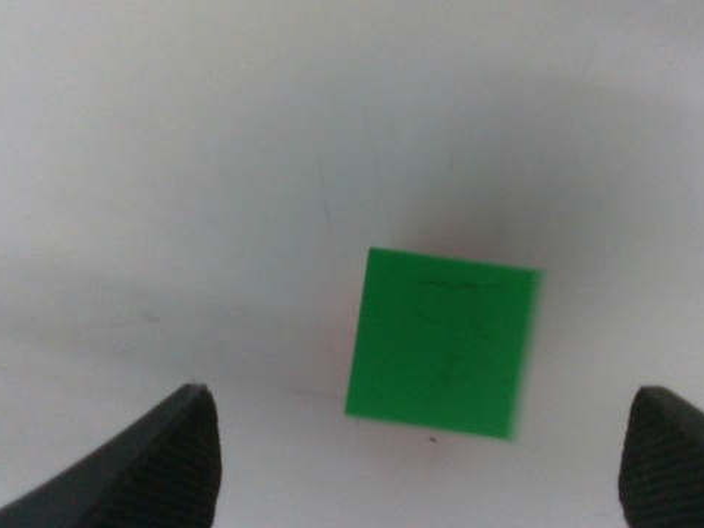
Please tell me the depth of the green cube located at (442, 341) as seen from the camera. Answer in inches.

7.5 inches.

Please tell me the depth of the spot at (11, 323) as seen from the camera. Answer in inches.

11.6 inches.

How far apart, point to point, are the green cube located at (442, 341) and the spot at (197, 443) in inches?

3.8 inches.

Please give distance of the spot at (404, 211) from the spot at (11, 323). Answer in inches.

7.0 inches.

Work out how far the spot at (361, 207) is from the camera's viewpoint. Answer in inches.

11.4 inches.

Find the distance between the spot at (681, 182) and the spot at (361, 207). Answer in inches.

5.5 inches.

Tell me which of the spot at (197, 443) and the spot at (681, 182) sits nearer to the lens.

The spot at (197, 443).

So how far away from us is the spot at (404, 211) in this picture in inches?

11.4 inches.

